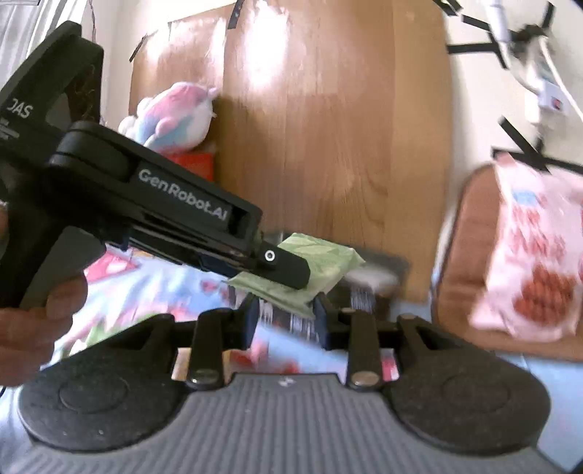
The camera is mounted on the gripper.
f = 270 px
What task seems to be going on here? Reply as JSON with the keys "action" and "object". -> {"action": "holding or moving", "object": "pale green item"}
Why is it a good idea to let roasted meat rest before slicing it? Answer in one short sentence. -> Resting helps the meat keep more of its juices when it is cut.
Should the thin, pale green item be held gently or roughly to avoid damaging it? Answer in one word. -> Gently
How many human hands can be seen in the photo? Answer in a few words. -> Just one hand
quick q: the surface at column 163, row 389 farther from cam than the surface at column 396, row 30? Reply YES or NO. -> NO.
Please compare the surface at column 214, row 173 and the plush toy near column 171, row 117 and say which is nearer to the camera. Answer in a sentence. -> The closer one is the plush toy near column 171, row 117.
